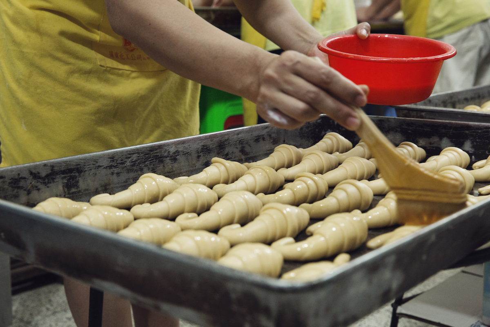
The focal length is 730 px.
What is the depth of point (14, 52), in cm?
106.0
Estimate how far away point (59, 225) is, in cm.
71.9
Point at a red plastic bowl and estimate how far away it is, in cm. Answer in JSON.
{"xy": [388, 64], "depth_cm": 99.4}
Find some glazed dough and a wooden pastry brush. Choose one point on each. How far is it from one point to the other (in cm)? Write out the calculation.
Glazed dough: at (325, 239), depth: about 78.7 cm
Wooden pastry brush: at (411, 180), depth: about 81.1 cm
Difference in the image plane: about 11.8 cm
Depth difference = 81.1 - 78.7 = 2.4 cm
Distance = sqrt(difference in the image plane^2 + depth difference^2) = sqrt(11.8^2 + 2.4^2) = 12.0 cm
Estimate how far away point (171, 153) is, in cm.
101.6
